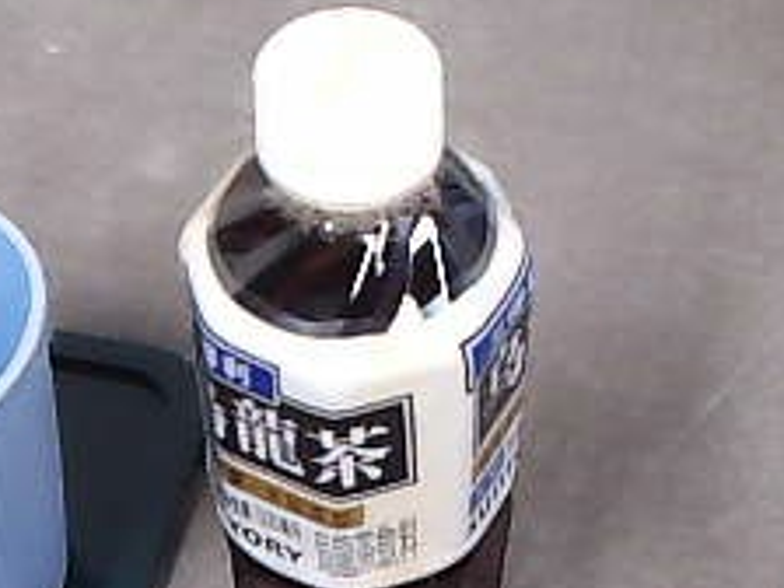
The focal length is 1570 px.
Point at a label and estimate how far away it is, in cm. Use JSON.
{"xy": [365, 449], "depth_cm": 27.3}
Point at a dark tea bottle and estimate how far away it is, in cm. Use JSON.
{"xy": [355, 260], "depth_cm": 25.7}
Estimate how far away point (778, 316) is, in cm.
46.9
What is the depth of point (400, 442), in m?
0.27
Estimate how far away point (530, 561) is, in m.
0.42
